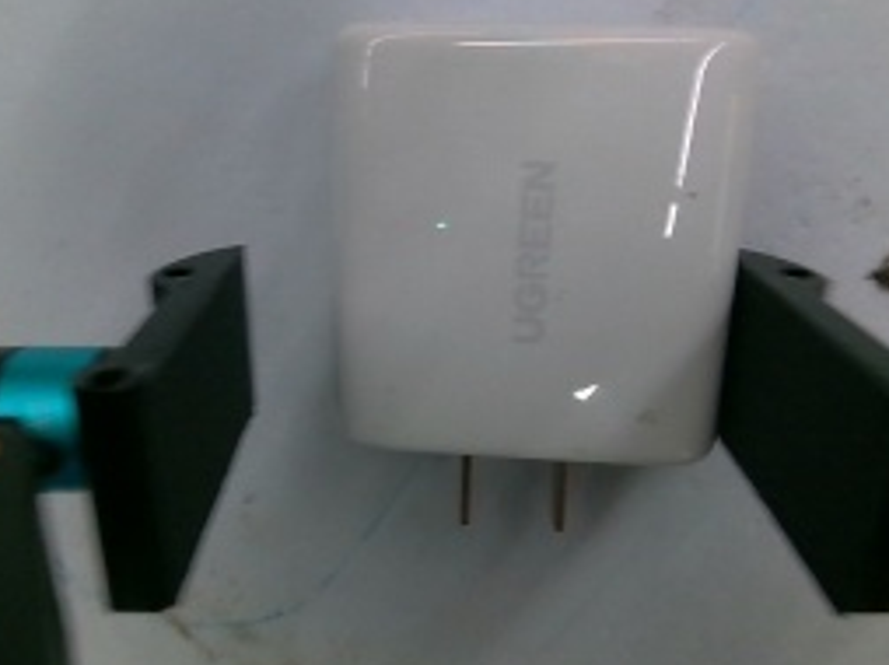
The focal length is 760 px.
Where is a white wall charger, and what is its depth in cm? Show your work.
Location: (547, 145)
Endpoints: (529, 455), (548, 29)
Apparent size = √((548 - 529)² + (455 - 29)²) = 426 px
True size ≈ 4.7 cm
Distance = focal length × true size / apparent size = 760 × 4.7 / 426 = 8.4 cm
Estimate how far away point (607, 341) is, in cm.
8.4
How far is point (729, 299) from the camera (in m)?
0.081
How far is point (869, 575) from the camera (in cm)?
6.7
